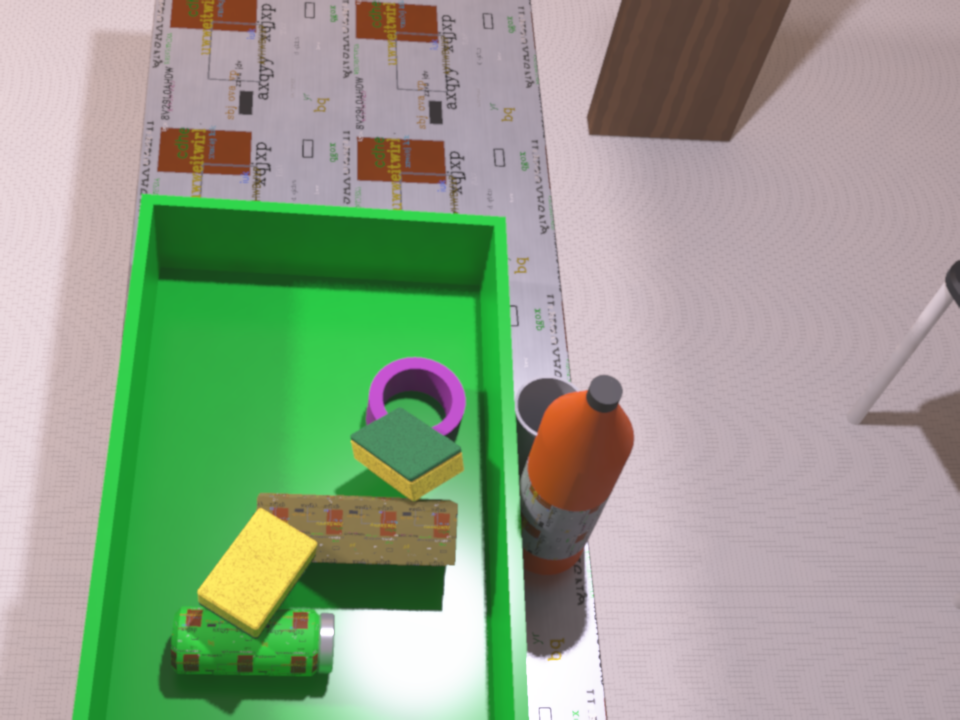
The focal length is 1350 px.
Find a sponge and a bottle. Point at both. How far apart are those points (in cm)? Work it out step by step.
Sponge: pixel (257, 573), depth ≈ 126.3 cm
Bottle: pixel (572, 474), depth ≈ 123.7 cm
Difference in the image plane ≈ 30.7 cm
Depth difference = 126.3 - 123.7 = 2.6 cm
Straight-line distance = √(difference in the image plane² + depth difference²) = √(30.7² + 2.6²) = 30.8 cm
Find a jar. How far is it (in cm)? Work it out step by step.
Location: (242, 654)
Opposite edges: (172, 640), (333, 643)
Size in pixels = √((333 - 172)² + (643 - 640)²) = 161 px
Physical size ≈ 15.0 cm
Depth = focal length · physical size / size in pixels = 1350 · 15.0 / 161 = 125.8 cm
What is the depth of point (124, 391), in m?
1.34
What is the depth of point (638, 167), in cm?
276.3
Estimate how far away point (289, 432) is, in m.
1.47
